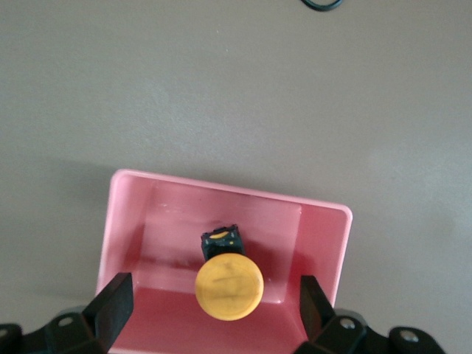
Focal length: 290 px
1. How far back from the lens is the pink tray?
around 9.7 in
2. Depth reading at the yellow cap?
around 6.3 in
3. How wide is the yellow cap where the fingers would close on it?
around 1.5 in
